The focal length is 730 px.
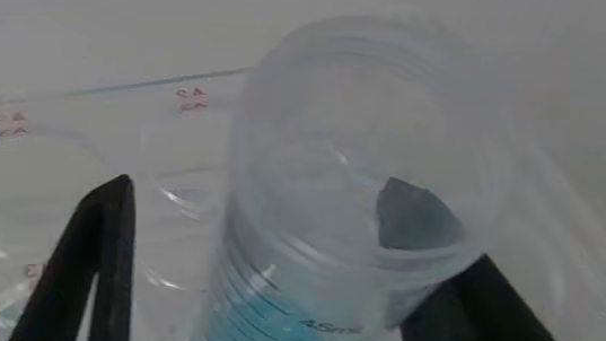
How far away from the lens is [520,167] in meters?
0.269

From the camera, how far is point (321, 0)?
0.318m

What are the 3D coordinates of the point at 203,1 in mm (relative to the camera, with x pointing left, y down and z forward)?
(42, -69, 302)

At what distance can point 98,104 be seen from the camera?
25.2cm

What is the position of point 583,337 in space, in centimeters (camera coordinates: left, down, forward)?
(-8.3, 5.0, 22.7)

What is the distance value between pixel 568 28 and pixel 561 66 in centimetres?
2.8

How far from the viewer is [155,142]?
24.4 centimetres

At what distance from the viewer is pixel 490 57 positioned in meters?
0.313

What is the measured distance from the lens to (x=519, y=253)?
24.4 cm

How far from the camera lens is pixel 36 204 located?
216 mm

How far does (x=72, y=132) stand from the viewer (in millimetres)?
241

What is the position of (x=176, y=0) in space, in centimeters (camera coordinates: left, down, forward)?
(5.3, -6.9, 30.0)

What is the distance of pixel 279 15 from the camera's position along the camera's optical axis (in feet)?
1.003
